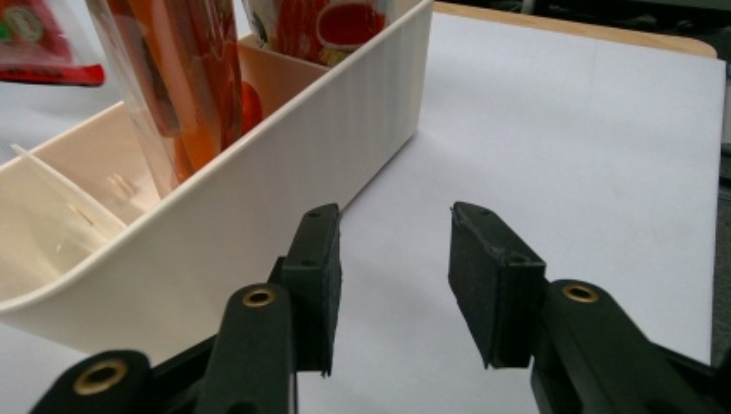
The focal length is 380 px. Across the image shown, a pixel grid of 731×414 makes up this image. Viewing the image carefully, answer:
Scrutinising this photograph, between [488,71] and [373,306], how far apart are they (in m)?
0.229

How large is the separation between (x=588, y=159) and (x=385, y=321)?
167 millimetres

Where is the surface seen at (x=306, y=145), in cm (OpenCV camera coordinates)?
(-2.3, -2.5, 14.8)

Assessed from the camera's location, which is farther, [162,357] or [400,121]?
[400,121]

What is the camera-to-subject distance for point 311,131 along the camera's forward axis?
147 mm

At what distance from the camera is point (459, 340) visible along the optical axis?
165mm

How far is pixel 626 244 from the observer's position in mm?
191

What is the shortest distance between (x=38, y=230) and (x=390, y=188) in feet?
0.632

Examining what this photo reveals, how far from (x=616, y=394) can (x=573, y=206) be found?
184 millimetres

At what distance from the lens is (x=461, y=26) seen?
36.6 cm

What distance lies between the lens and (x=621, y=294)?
174mm

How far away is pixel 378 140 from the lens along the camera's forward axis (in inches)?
8.02

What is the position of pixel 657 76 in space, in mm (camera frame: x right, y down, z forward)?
(229, -103, 290)

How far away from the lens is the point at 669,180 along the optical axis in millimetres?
218

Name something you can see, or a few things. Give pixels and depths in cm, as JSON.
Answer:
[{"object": "thin divider", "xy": [50, 194], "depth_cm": 19.9}]

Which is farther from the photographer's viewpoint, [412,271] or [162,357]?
[412,271]

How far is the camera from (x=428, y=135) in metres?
0.258

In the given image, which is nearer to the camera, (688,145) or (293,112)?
(293,112)
